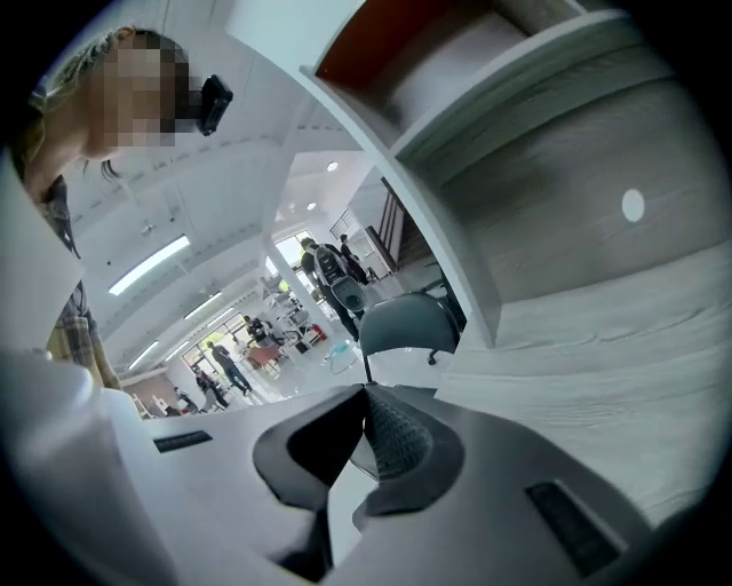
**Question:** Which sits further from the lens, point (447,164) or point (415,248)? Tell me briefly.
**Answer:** Looks like point (415,248).

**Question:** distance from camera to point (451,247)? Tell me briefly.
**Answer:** Close to 8.2in.

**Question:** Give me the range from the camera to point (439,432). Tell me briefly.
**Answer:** 2.2in from the camera.

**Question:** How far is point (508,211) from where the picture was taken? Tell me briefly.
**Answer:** 8.8in.

